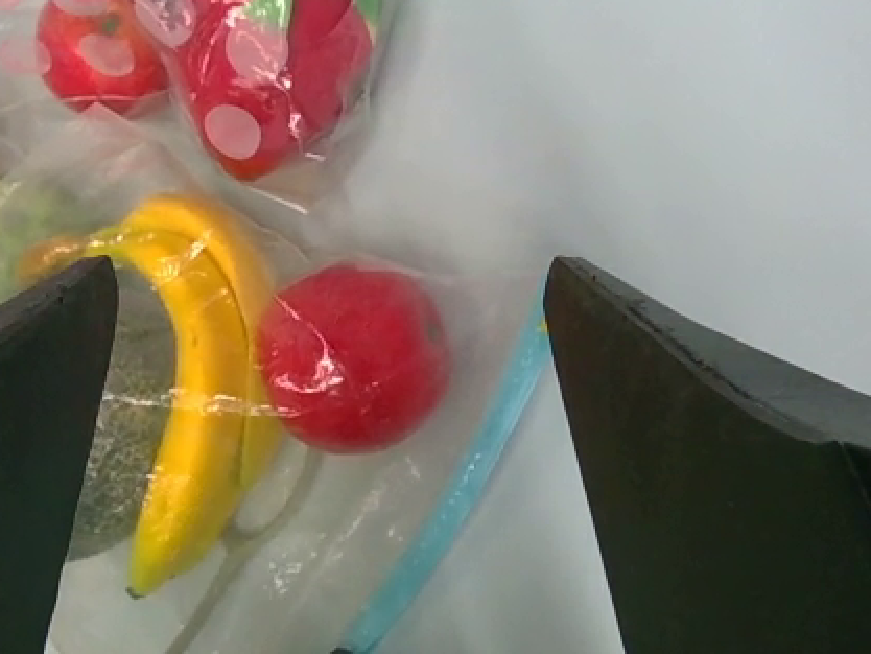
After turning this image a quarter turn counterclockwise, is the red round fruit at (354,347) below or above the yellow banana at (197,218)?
above
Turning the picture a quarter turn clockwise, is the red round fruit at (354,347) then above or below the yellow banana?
below
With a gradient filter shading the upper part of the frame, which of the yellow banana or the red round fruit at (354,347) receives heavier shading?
the yellow banana
